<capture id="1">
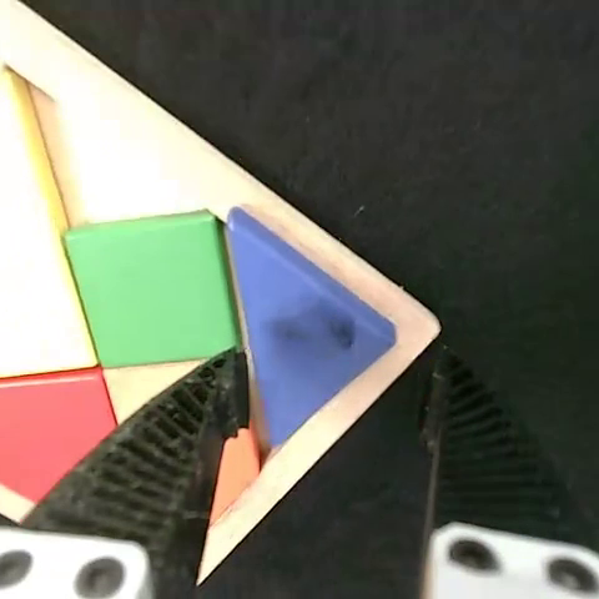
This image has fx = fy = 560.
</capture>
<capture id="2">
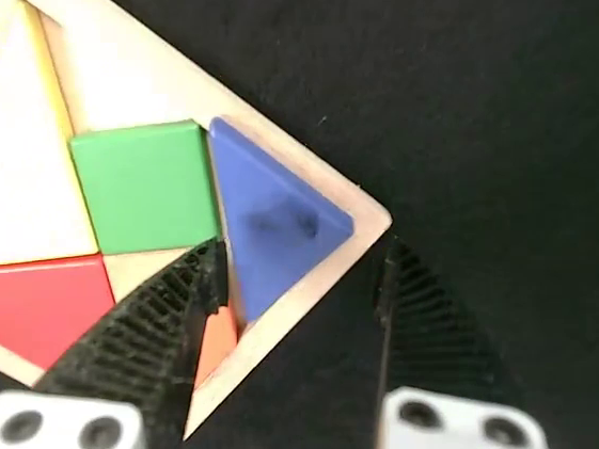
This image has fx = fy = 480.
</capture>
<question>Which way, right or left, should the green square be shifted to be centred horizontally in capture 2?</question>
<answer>right</answer>
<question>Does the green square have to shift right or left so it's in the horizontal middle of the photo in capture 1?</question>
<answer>right</answer>
